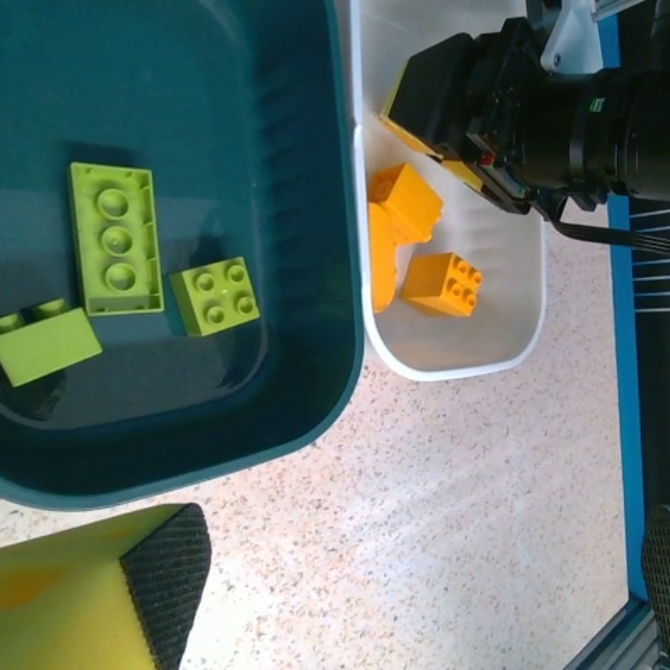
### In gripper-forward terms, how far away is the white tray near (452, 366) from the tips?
21.3 cm

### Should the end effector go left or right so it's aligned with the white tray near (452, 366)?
Right

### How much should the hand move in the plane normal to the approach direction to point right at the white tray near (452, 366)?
Right by 1.6 cm / down by 9.1 cm

